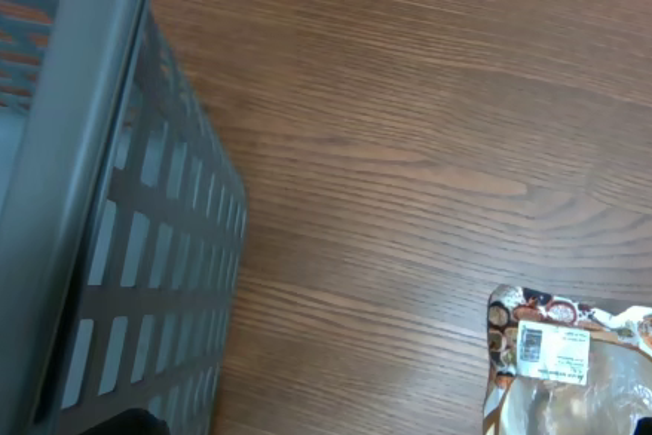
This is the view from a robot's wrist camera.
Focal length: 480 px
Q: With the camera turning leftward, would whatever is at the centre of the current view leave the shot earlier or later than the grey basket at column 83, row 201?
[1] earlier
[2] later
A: 1
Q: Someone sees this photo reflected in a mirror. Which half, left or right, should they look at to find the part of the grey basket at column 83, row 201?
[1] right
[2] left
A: 1
